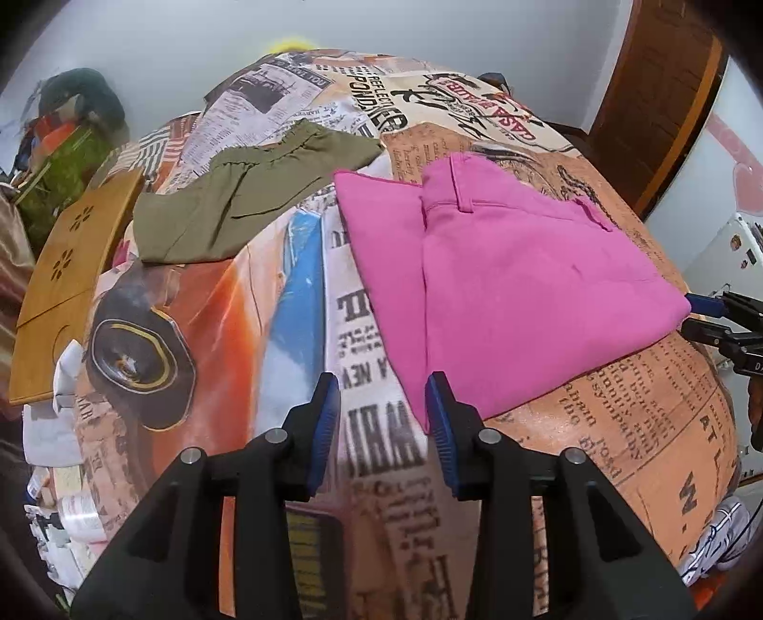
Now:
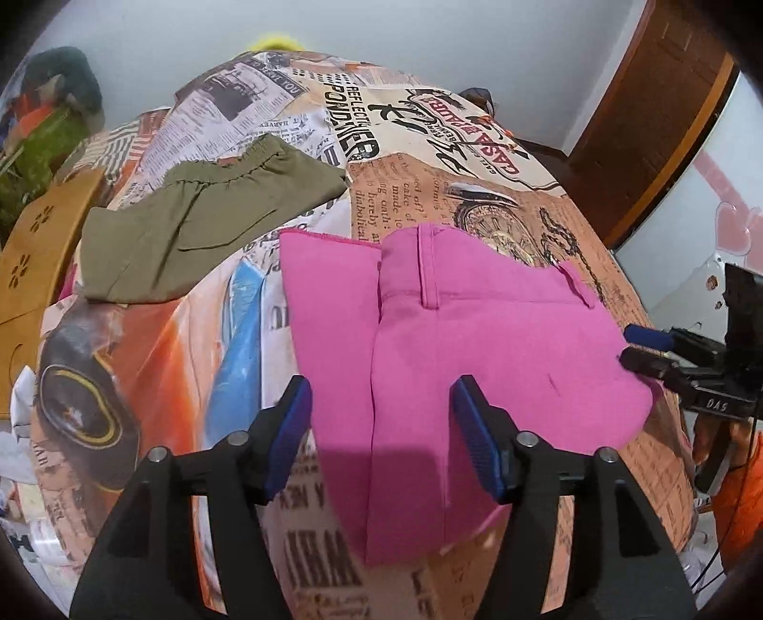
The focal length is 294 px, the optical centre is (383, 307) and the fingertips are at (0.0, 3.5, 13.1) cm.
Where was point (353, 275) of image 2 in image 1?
[399, 203]
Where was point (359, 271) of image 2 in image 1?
[405, 201]
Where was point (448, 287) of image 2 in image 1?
[479, 197]
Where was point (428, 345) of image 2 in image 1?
[467, 240]
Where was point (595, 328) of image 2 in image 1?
[614, 245]
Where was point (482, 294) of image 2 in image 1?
[508, 204]
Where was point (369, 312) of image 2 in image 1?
[417, 227]
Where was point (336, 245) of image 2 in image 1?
[382, 183]
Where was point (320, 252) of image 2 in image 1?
[369, 187]
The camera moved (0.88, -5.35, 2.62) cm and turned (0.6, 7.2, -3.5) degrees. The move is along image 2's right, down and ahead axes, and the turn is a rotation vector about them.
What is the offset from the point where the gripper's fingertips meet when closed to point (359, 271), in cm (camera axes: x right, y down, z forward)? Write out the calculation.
Match in image 1: (405, 201)
Lens distortion: too large to triangulate
Estimated depth ≈ 17.4 cm
Right of the camera = (x - centre x) · depth / focal length = (359 - 383) · 17.4 / 294 = -1.4 cm
Down from the camera = (y - centre y) · depth / focal length = (271 - 307) · 17.4 / 294 = -2.1 cm
Offset = (right, down, depth) - fingertips = (-1.4, -2.1, 17.4) - (0.0, 3.5, 13.1) = (-1.4, -5.6, 4.3) cm
If I closed now, would that point be between the fingertips? no
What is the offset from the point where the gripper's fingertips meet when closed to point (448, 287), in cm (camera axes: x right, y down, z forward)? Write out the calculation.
Match in image 1: (479, 197)
Lens distortion: too large to triangulate
Estimated depth ≈ 15.1 cm
Right of the camera = (x - centre x) · depth / focal length = (448 - 383) · 15.1 / 294 = 3.3 cm
Down from the camera = (y - centre y) · depth / focal length = (287 - 307) · 15.1 / 294 = -1.0 cm
Offset = (right, down, depth) - fingertips = (3.3, -1.0, 15.1) - (0.0, 3.5, 13.1) = (3.3, -4.5, 2.0) cm
If I closed now, would that point be between the fingertips? no
